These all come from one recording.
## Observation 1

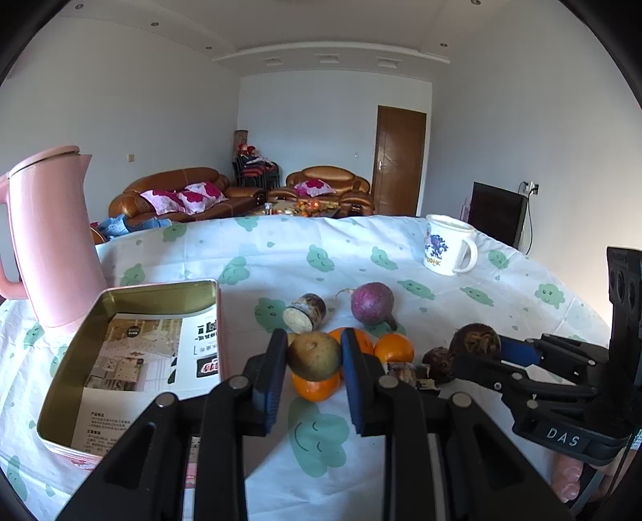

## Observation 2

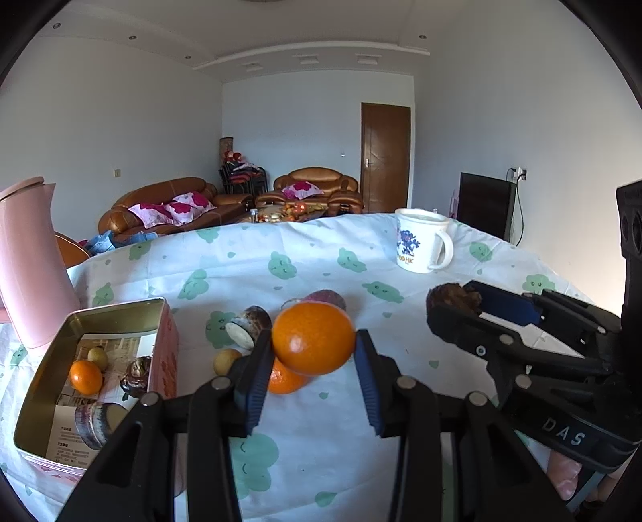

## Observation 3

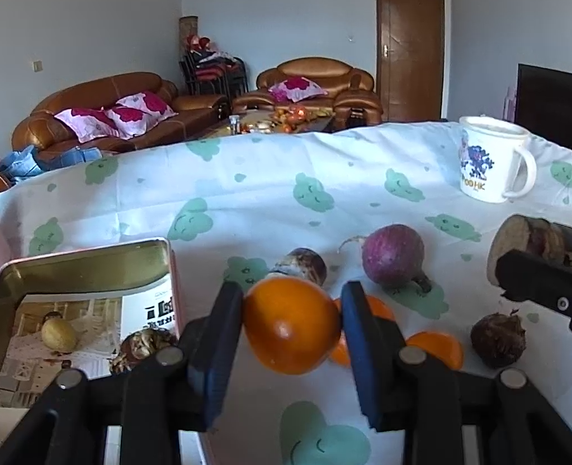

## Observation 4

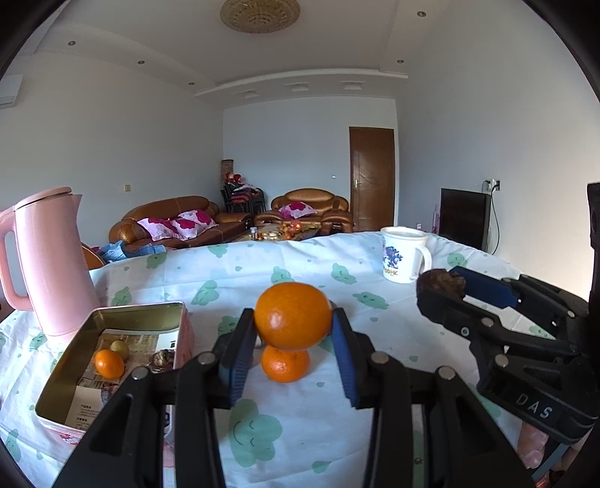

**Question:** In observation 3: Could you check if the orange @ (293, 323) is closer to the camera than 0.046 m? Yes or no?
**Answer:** No

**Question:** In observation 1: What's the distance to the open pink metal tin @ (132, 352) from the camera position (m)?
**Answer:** 0.19

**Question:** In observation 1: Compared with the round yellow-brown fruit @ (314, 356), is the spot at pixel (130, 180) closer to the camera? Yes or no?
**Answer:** No

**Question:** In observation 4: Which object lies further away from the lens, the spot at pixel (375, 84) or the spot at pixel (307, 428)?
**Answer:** spot at pixel (375, 84)

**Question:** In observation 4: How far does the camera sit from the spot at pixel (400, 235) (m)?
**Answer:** 0.42

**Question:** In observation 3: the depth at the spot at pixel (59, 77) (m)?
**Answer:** 2.24

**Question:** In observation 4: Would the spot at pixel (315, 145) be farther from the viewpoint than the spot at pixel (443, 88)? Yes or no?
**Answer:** Yes

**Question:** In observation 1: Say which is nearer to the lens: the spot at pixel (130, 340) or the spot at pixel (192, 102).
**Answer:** spot at pixel (130, 340)

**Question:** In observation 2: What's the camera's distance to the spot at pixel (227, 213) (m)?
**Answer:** 2.79

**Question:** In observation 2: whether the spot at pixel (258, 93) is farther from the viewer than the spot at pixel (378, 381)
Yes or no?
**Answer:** Yes

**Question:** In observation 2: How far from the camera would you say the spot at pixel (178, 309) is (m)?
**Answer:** 0.30

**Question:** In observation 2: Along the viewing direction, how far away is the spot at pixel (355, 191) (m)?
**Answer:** 3.67

